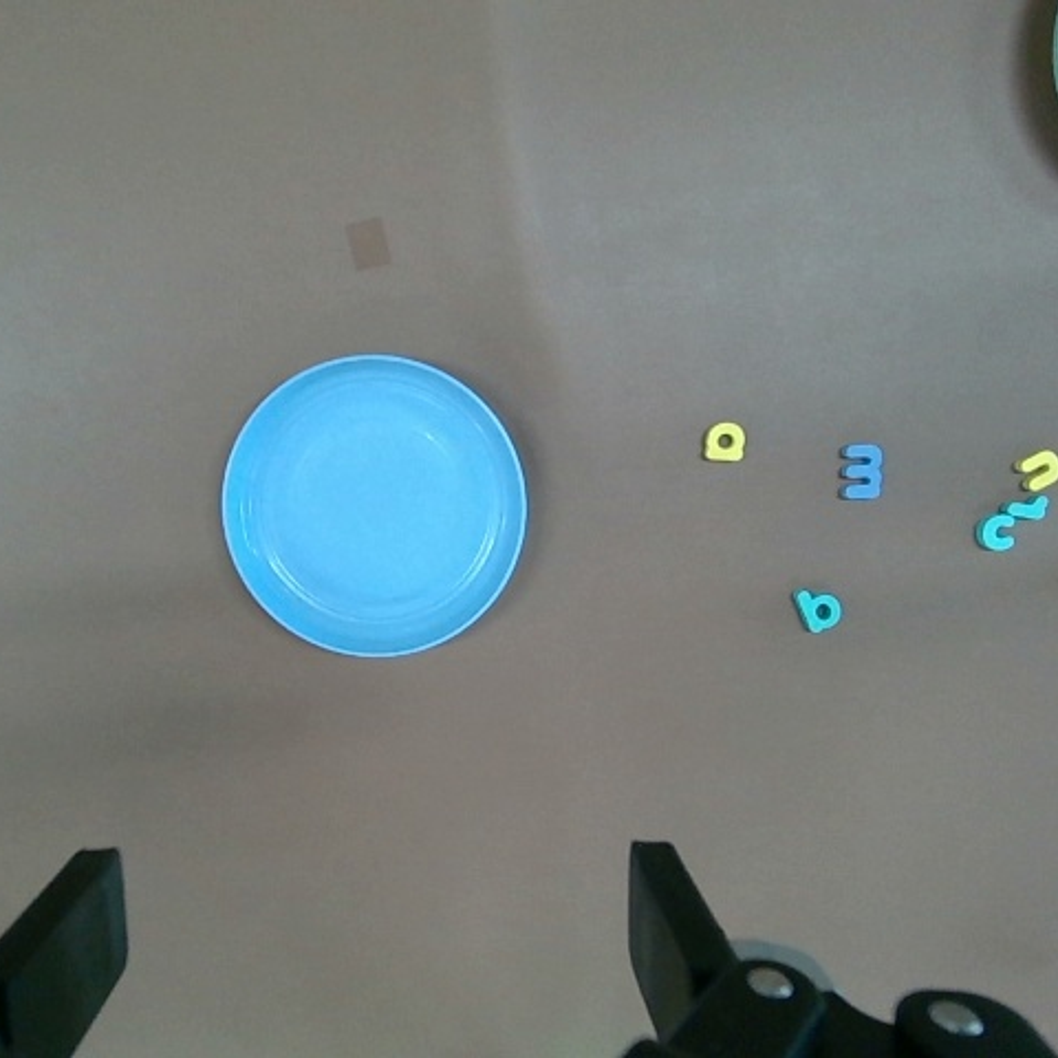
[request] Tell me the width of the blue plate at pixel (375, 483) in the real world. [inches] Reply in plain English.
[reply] The width of the blue plate at pixel (375, 483) is 7.8 in.
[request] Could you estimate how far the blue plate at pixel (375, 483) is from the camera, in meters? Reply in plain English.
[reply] The blue plate at pixel (375, 483) sits 0.573 m from the camera.
